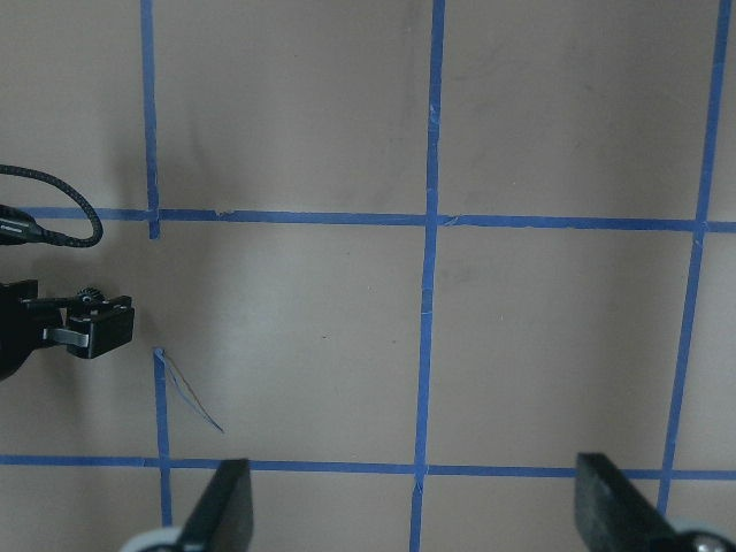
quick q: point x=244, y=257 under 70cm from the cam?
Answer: yes
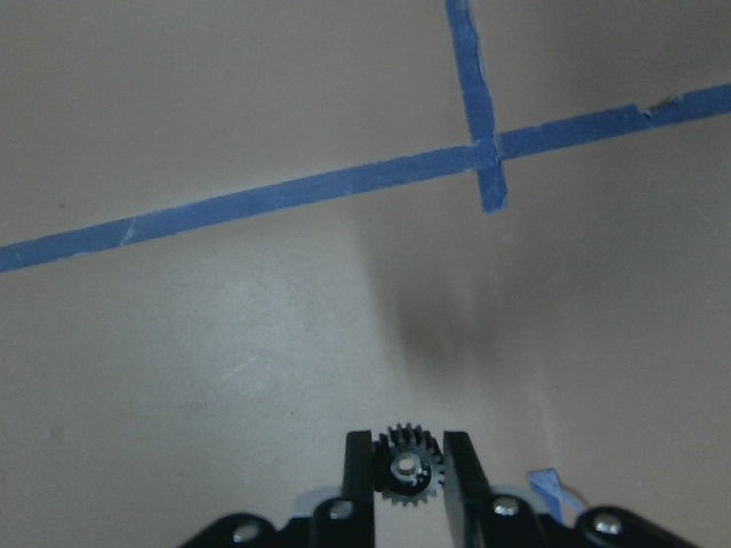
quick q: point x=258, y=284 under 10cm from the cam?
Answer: no
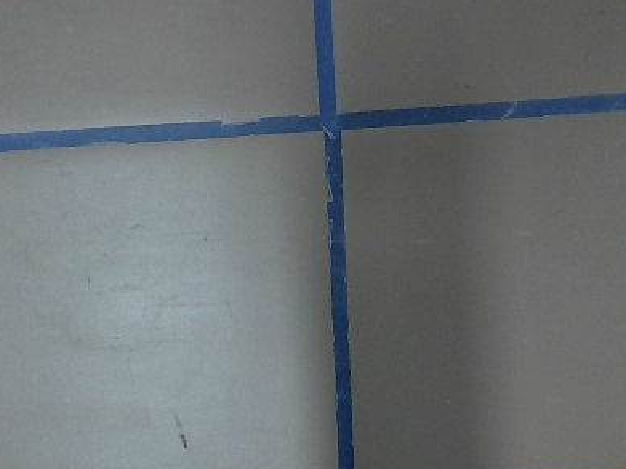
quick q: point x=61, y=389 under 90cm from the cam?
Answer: yes
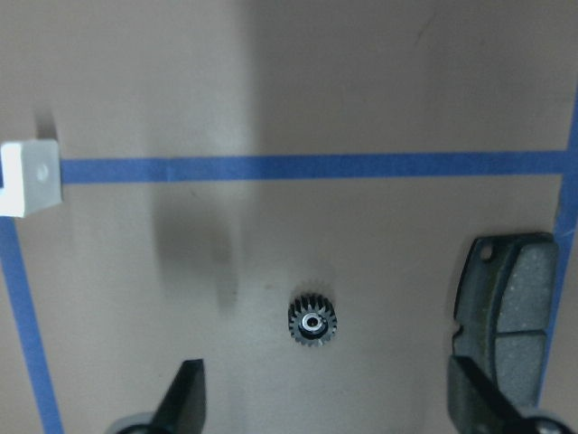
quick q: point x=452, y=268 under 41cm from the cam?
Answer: yes
